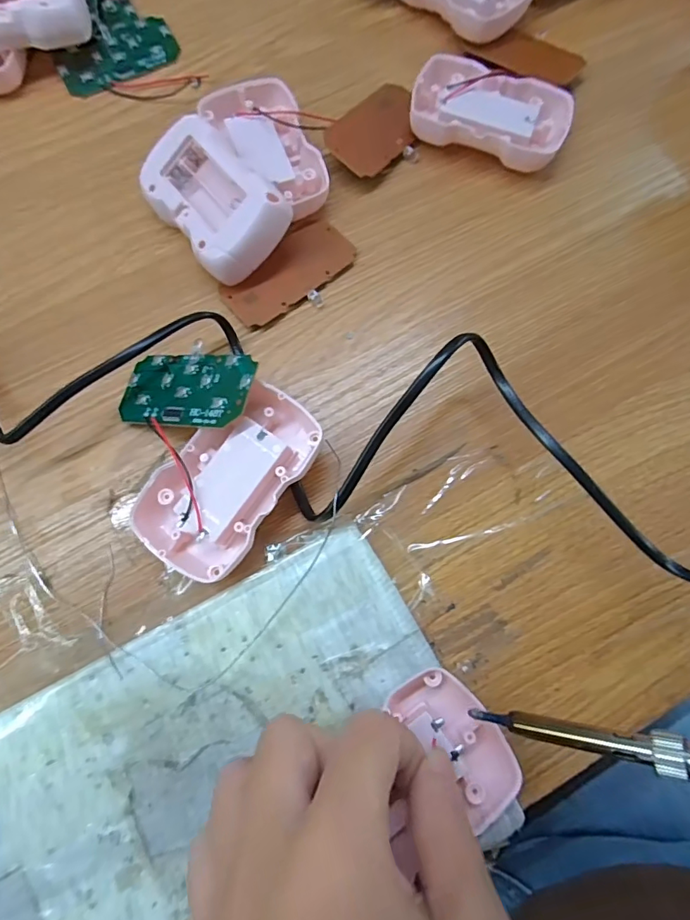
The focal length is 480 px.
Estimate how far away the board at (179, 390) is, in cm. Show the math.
Opposite edges: (125, 390), (249, 390)
Physical size: about 6.0 cm
Apparent size = 249 - 125 = 124 px
Depth = focal length * physical size / apparent size = 480 * 6.0 / 124 = 23.2 cm
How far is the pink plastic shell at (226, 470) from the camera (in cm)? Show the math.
Opposite edges: (287, 395), (163, 563)
Physical size: about 9.7 cm
Apparent size = sqrt((287 - 163)^2 + (563 - 395)^2) = 209 px
Depth = focal length * physical size / apparent size = 480 * 9.7 / 209 = 22.3 cm
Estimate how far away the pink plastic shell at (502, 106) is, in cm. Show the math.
Opposite edges: (411, 89), (567, 137)
Physical size: about 9.4 cm
Apparent size = sqrt((567 - 411)^2 + (137 - 89)^2) = 163 px
Depth = focal length * physical size / apparent size = 480 * 9.4 / 163 = 27.7 cm
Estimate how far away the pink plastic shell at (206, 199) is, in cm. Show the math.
Opposite edges: (156, 143), (269, 256)
Physical size: about 8.4 cm
Apparent size = sqrt((269 - 156)^2 + (256 - 143)^2) = 160 px
Depth = focal length * physical size / apparent size = 480 * 8.4 / 160 = 25.2 cm
